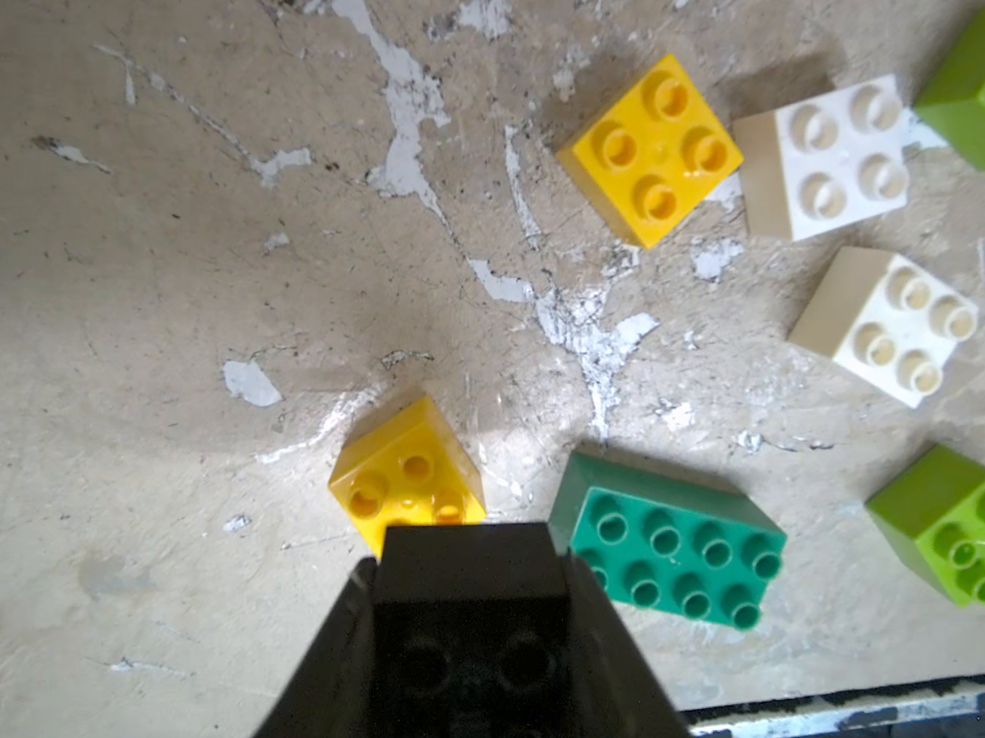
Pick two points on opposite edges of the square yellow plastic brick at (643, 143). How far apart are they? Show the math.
Actual span: about 3.2 cm
Edge pixels: (611, 107), (697, 204)
Span in pixels = sqrt((697 - 611)^2 + (204 - 107)^2) = 130 px
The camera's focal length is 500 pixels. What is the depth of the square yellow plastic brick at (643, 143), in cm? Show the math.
Distance from the camera = focal length * actual span / span in pixels = 500 * 3.2 / 130 = 12.3 cm
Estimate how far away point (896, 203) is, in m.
0.129
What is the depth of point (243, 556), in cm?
15.5
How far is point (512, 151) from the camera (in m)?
0.138
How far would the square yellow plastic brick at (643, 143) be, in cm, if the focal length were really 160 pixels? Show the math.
Distance from the camera = focal length * actual span / span in pixels = 160 * 3.2 / 130 = 3.9 cm
